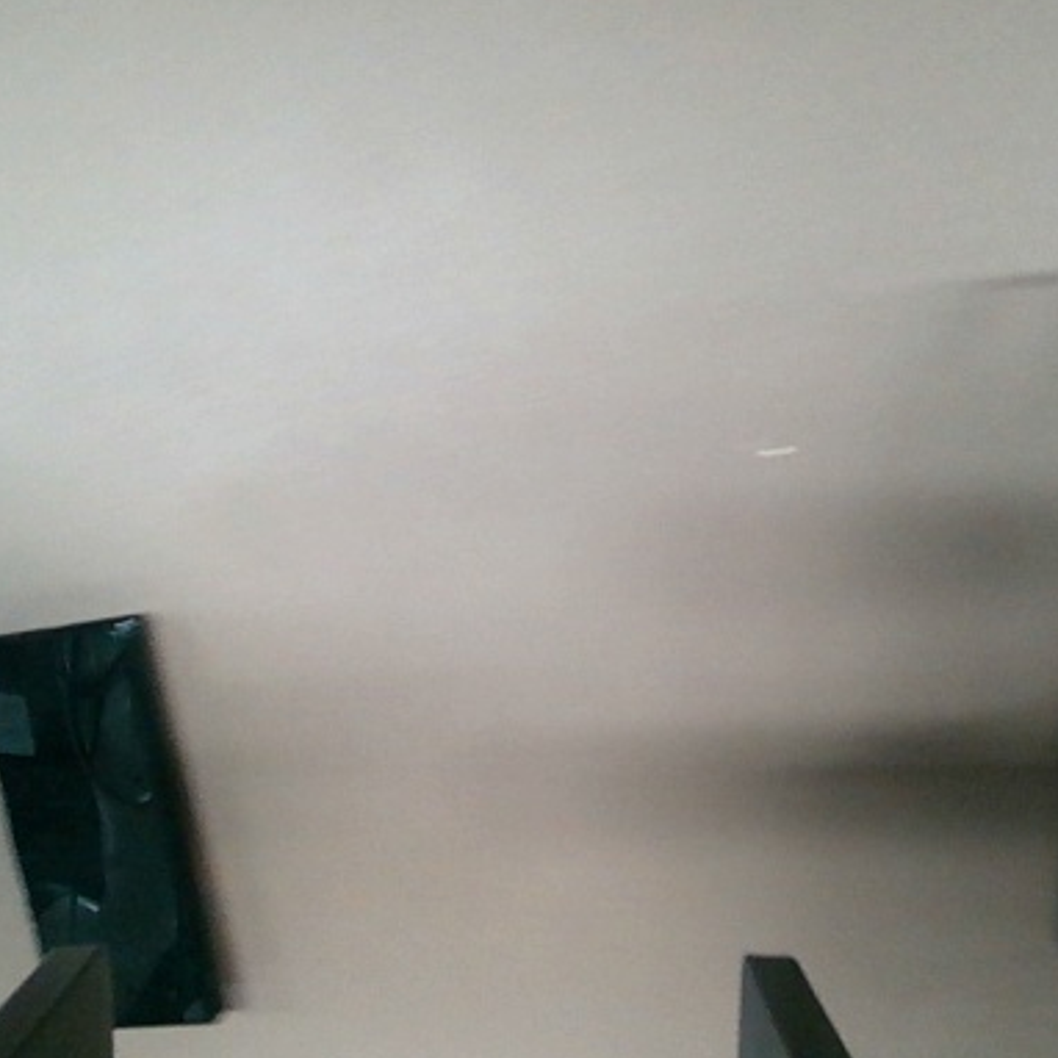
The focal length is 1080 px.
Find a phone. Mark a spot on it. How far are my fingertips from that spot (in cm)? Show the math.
Where the fingertips would meet: pixel (435, 981), depth ≈ 16.4 cm
Phone: pixel (106, 835), depth ≈ 40.1 cm
Ahead = object depth − fingertip depth = 40.1 − 16.4 = 23.7 cm
Right of the fingertips ≈ -13.9 cm
Down from the fingertips ≈ 3.2 cm
Straight-line distance = √(ahead² + right² + down²) = √(23.7² + (-13.9)² + 3.2²) = 27.7 cm
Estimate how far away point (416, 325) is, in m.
0.354
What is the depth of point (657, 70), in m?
0.327
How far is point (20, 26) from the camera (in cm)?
35.9
